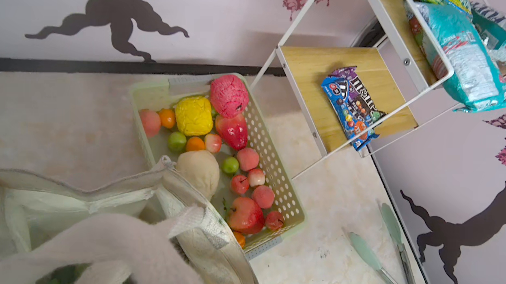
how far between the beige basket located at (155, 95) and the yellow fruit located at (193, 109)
2.5 inches

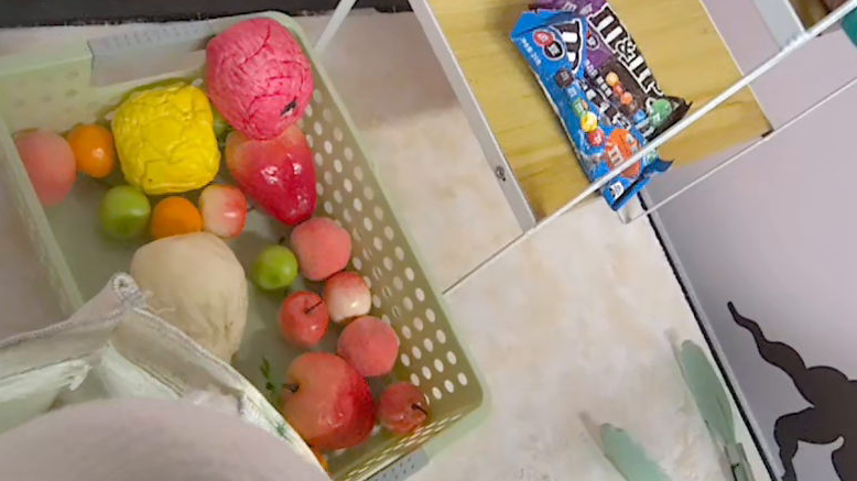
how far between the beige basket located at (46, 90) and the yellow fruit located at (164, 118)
2.7 inches

